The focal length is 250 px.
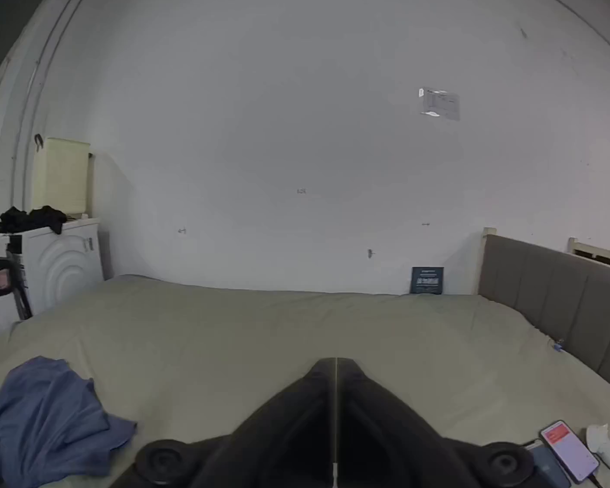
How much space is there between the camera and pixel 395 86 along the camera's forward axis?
3.351 feet

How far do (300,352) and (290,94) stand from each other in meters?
1.127

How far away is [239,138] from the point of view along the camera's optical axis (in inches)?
44.96

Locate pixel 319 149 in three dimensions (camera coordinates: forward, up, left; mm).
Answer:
(1112, 444, -62)

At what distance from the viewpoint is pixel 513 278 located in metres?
0.748

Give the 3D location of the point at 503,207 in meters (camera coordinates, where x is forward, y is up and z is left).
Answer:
(1.039, 0.217, -1.069)

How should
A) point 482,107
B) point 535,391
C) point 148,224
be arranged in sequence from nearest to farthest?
point 535,391 < point 482,107 < point 148,224

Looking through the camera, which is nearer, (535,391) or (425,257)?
(535,391)

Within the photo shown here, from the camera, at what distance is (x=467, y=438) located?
0.948 ft

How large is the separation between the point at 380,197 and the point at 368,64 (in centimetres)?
71.0

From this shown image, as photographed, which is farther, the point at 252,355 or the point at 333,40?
the point at 333,40

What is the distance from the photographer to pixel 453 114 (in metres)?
1.006

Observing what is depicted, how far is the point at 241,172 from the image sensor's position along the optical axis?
1.165 metres

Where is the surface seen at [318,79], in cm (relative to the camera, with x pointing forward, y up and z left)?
(105.9, 82.2, -4.0)

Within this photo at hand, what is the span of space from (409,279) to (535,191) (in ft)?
3.195

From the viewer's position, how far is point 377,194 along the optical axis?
111.3 centimetres

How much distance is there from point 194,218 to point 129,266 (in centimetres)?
59.8

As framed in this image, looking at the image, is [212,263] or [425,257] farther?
[212,263]

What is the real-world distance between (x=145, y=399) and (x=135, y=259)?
3.803 ft

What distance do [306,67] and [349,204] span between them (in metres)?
0.749

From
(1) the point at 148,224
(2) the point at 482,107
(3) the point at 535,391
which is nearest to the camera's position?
(3) the point at 535,391

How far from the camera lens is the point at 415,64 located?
0.986 m

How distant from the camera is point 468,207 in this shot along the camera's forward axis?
1067mm
